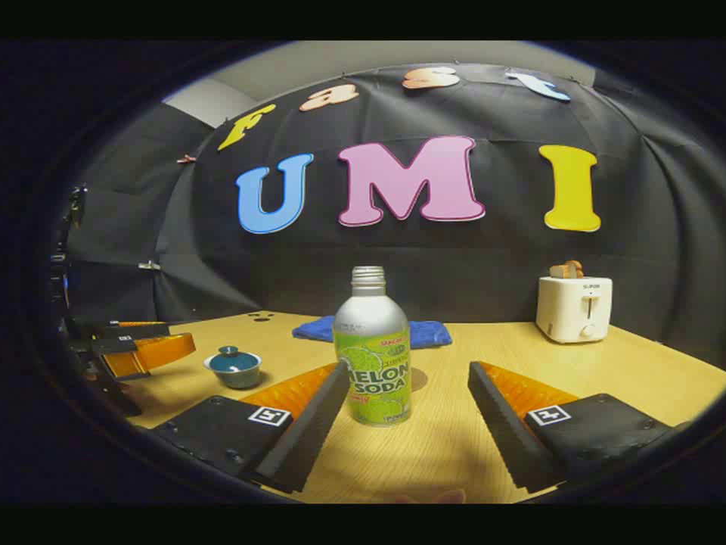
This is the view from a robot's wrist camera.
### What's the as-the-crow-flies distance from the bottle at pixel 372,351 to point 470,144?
It's about 597mm.

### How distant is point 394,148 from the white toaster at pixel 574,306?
Approximately 603mm.

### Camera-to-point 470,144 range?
Somewhere near 495mm.

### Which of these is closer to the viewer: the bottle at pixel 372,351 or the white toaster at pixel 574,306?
It's the bottle.

